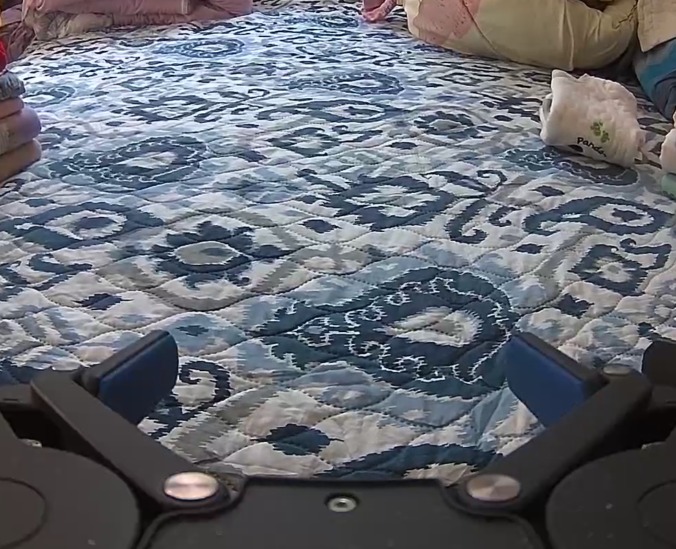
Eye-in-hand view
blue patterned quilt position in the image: (273, 201)
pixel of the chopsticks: Not visible
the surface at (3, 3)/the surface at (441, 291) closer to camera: The surface at (441, 291)
